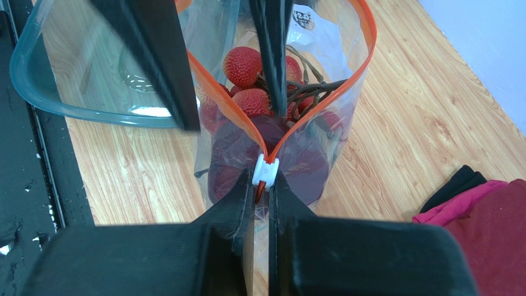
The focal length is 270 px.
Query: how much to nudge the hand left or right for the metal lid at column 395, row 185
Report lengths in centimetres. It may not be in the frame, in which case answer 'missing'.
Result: missing
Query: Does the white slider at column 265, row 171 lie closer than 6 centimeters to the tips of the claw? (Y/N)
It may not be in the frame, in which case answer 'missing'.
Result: Y
